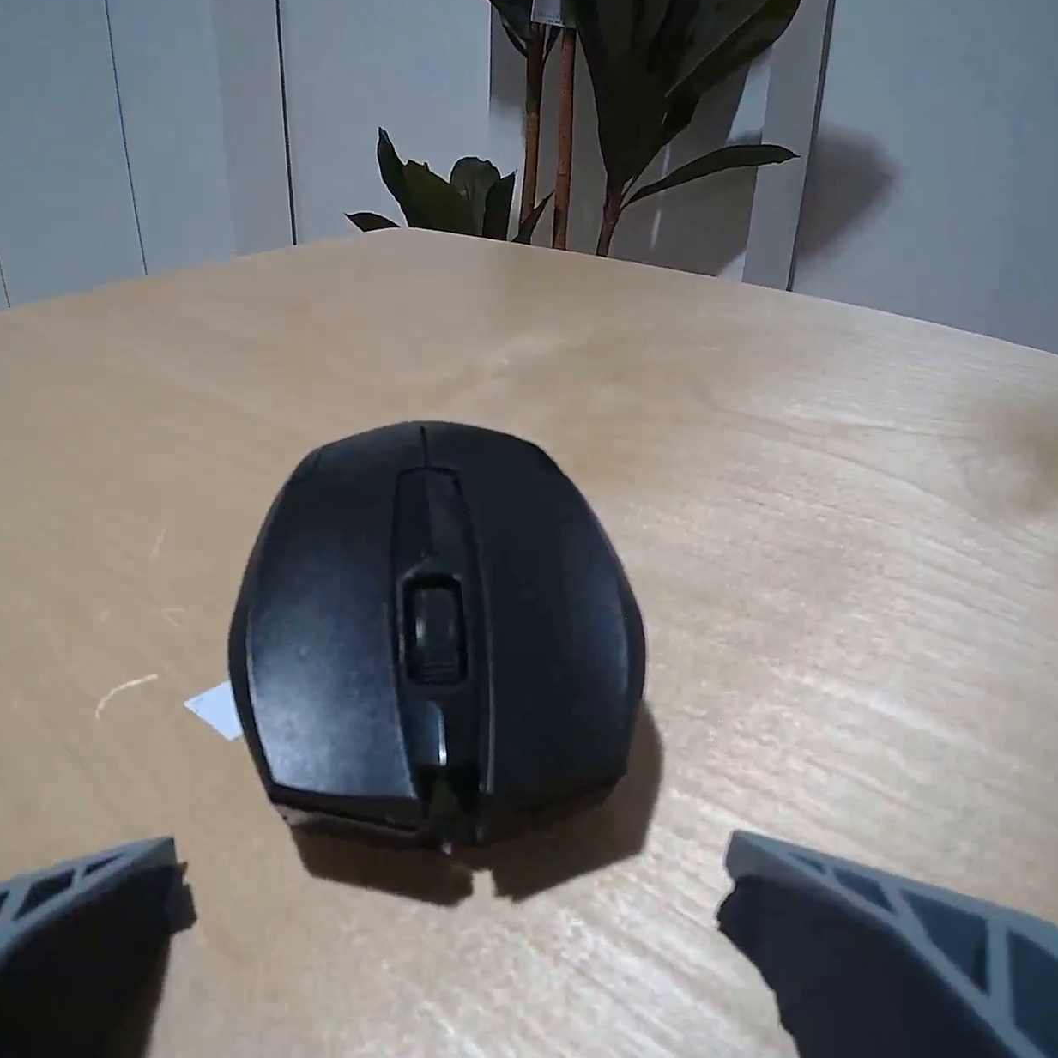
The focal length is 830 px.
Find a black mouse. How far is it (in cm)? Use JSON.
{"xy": [433, 619], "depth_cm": 12.2}
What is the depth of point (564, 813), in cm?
11.7
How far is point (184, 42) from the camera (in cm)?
175.9
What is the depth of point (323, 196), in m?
1.96
